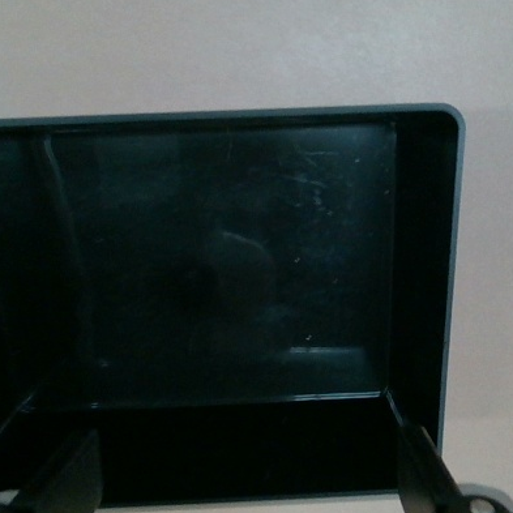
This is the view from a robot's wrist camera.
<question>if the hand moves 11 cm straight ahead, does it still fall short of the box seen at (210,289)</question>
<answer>Yes</answer>
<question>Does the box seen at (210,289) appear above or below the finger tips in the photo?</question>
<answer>Above</answer>
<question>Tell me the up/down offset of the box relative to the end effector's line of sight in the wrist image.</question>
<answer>Up: 0.7 cm</answer>
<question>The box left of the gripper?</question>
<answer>Yes</answer>
